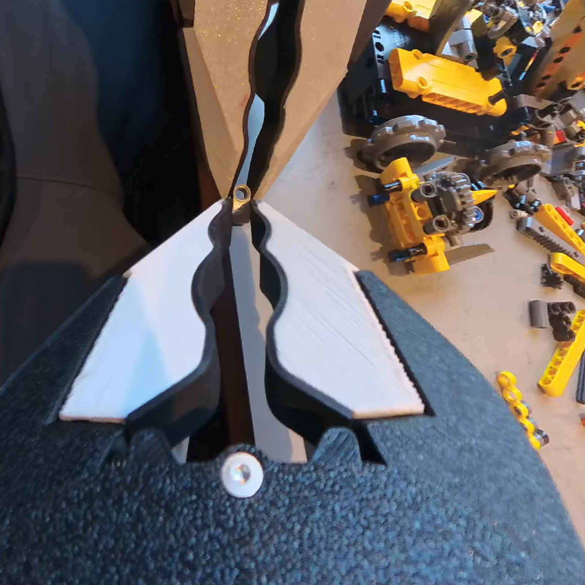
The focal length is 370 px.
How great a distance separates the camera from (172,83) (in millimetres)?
276

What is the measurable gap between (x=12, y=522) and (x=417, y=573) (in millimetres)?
50

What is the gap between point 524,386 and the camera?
0.234 metres

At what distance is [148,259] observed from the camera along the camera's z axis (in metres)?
0.097

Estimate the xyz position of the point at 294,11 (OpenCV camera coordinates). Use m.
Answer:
(0.000, -0.097, 0.113)

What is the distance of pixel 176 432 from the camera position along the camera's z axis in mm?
73

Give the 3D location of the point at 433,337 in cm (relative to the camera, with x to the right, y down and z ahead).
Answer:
(2.9, 0.8, 8.6)

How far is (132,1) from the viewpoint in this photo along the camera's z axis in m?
0.258

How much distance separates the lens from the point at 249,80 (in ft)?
0.382

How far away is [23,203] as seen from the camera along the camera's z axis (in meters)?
0.196

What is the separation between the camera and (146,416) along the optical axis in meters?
0.064

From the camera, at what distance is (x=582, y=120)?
308 mm

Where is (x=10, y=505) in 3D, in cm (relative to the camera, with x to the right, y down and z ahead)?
(-4.0, 2.9, 5.1)
